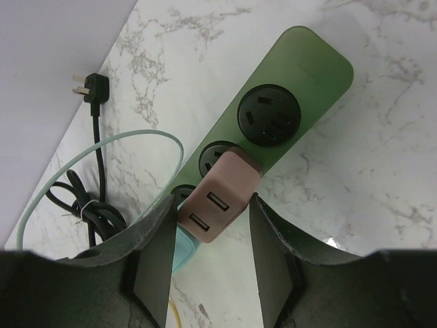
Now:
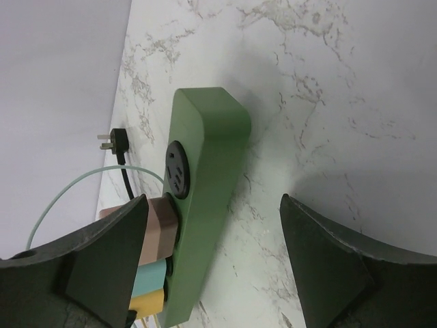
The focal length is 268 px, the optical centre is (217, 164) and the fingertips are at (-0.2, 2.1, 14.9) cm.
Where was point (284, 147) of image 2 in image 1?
[363, 124]
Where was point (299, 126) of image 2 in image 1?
[386, 104]
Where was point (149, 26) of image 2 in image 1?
[178, 3]
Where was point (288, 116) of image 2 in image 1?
[373, 95]
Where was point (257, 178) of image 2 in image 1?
[320, 157]
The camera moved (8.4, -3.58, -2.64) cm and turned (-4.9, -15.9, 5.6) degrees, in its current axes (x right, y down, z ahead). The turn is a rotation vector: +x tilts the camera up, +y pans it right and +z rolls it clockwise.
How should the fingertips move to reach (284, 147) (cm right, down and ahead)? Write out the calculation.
Same point in image 1: (363, 124)
Lens distortion: small
Corrected for the turn = (363, 124) rotated by (4.9, 15.9, -5.6) degrees = (478, 66)
Parallax in x = 478 - 284 = 194 px
Pixels from centre = 478 - 217 = 261 px
Depth = (focal length · move right - pixels from centre · move ahead) / parallax = (268 · 8.4 - 261 · (-2.64)) / 194 = (2251.2 - (-689.04)) / 194 = 2940.24 / 194 = 15.2 cm
Right of the camera = (x - centre x) · depth / focal length = (284 - 217) · 15.2 / 268 = 3.8 cm
Down from the camera = (y - centre y) · depth / focal length = (147 - 164) · 15.2 / 268 = -1.0 cm
From the fingertips = (right, down, depth) - fingertips = (3.8, -1.0, 15.2) - (-0.2, 2.1, 14.9) = (4.0, -3.1, 0.3) cm
Between the fingers? no
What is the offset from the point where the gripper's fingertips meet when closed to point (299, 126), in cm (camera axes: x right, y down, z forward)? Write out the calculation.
Same point in image 1: (386, 104)
Lens distortion: small
Corrected for the turn = (386, 104) rotated by (4.9, 15.9, -5.6) degrees = (513, 34)
Parallax in x = 513 - 299 = 214 px
Pixels from centre = 513 - 217 = 296 px
Depth = (focal length · move right - pixels from centre · move ahead) / parallax = (268 · 8.4 - 296 · (-2.64)) / 214 = (2251.2 - (-781.44)) / 214 = 3032.64 / 214 = 14.2 cm
Right of the camera = (x - centre x) · depth / focal length = (299 - 217) · 14.2 / 268 = 4.3 cm
Down from the camera = (y - centre y) · depth / focal length = (126 - 164) · 14.2 / 268 = -2.0 cm
From the fingertips = (right, down, depth) - fingertips = (4.3, -2.0, 14.2) - (-0.2, 2.1, 14.9) = (4.5, -4.1, -0.7) cm
Between the fingers? no
